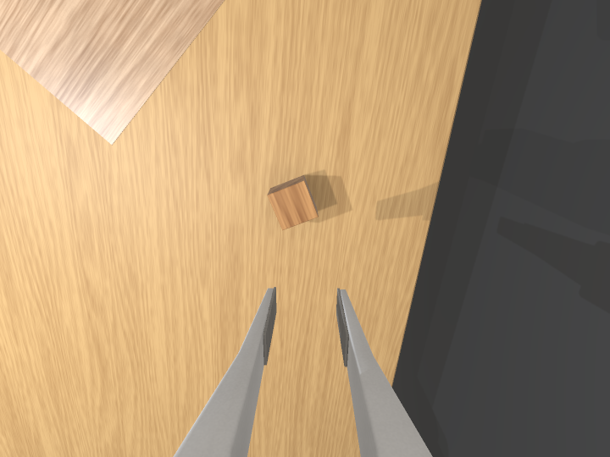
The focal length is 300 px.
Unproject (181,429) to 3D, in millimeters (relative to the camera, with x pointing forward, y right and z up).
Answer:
(383, -157, -256)

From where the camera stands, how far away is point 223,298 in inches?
12.76

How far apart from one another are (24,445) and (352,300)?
18.28 inches

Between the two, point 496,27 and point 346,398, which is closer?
point 346,398

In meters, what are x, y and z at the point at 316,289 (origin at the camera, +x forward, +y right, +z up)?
(0.322, 0.012, -0.065)

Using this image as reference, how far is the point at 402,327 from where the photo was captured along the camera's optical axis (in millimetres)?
339

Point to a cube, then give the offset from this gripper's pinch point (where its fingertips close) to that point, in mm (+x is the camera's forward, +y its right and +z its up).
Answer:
(292, 202), offset (91, -11, 62)

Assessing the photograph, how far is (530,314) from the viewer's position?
333mm

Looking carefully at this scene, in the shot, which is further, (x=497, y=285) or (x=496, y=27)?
(x=496, y=27)

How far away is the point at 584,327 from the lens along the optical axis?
0.273m

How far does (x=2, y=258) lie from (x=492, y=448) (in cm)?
59.7

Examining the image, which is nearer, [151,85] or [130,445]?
[151,85]

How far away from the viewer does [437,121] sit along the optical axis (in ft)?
0.887

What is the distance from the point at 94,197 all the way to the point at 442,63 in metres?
0.338

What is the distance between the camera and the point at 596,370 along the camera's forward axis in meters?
0.259

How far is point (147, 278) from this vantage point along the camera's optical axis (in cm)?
31.5

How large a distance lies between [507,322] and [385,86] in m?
0.314

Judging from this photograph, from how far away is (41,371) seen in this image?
1.151ft
